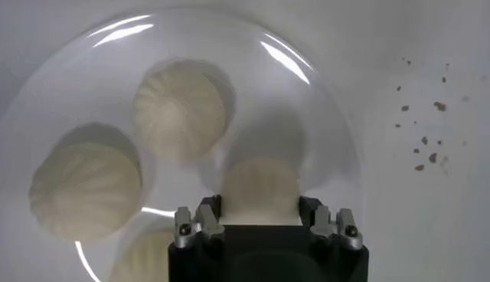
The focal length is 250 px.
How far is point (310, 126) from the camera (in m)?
0.24
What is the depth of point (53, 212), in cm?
19.2
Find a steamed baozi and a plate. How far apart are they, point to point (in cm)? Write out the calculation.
Steamed baozi: at (86, 188), depth ≈ 19.5 cm
Plate: at (286, 123), depth ≈ 24.2 cm
Gap across the image ≈ 17.3 cm
Depth gap = 24.2 - 19.5 = 4.7 cm
Total distance = sqrt(gap across the image^2 + depth gap^2) = sqrt(17.3^2 + 4.7^2) = 17.9 cm
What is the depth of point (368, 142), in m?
0.26
